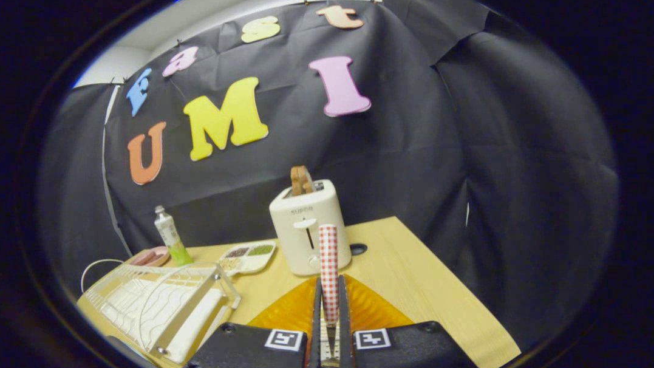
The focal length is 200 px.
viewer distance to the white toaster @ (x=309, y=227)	29.5 centimeters
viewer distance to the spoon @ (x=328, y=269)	12.0 centimeters
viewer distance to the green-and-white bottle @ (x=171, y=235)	39.2 centimeters
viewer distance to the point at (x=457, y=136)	61.1 centimeters
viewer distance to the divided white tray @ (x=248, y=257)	42.4 centimeters
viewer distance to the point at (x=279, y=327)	6.7 centimeters
